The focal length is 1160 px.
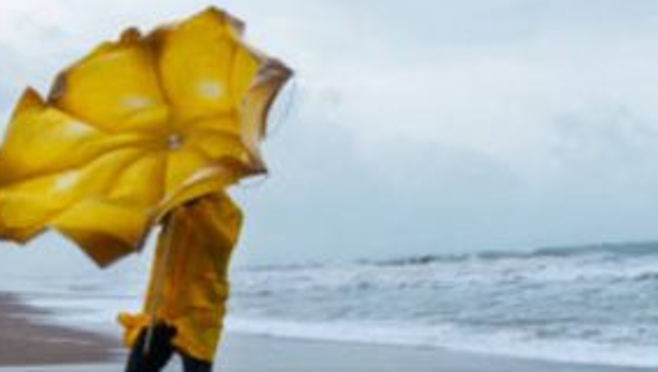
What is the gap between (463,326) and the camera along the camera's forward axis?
17.1 meters

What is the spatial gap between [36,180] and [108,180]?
410mm

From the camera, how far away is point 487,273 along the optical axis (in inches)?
1509

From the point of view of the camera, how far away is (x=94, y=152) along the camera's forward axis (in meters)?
5.53

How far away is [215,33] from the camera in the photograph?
17.6ft

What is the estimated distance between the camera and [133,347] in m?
5.77

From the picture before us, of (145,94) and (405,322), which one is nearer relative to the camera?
(145,94)

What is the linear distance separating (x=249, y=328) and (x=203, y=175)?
48.7 ft

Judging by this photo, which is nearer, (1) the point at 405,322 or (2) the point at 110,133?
(2) the point at 110,133

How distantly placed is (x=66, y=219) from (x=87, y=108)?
1.96ft

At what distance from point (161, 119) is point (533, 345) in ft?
31.6

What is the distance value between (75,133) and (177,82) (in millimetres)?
600

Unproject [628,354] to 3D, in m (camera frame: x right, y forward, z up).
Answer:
(3.26, 12.62, -1.84)

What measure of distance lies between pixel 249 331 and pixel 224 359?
545cm

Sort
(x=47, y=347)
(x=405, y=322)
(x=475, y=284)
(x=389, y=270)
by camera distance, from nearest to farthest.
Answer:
(x=47, y=347)
(x=405, y=322)
(x=475, y=284)
(x=389, y=270)

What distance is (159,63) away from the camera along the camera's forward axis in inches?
217

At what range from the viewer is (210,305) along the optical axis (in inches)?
217

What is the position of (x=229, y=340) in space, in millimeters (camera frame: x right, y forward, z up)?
(-1458, 16732, -2252)

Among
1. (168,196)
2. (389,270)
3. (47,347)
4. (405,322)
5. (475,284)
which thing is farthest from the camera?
(389,270)

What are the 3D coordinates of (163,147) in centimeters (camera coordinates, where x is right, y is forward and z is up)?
(-78, 541, 18)

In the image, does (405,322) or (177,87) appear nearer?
(177,87)

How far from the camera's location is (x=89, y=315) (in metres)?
25.3

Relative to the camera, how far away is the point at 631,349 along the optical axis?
13.0 meters
